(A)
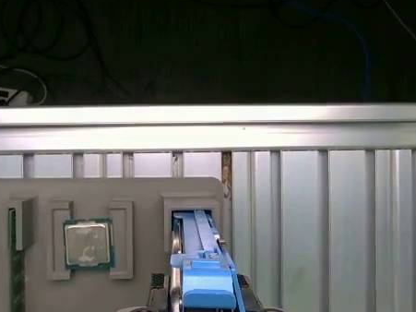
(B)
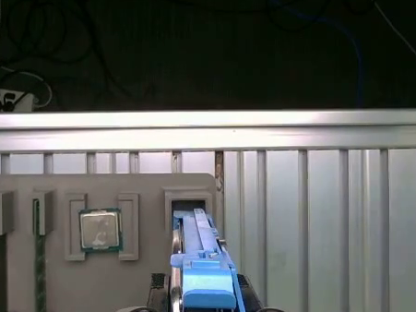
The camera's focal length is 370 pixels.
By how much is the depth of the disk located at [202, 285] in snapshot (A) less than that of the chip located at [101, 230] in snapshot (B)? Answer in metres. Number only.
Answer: 0.191
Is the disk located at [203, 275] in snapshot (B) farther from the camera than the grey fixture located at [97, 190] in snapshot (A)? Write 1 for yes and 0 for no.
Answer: 0
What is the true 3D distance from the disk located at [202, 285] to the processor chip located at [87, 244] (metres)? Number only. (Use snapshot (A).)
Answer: 0.166
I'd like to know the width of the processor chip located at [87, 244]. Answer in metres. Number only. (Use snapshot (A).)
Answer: 0.036
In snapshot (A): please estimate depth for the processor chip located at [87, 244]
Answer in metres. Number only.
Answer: 0.271
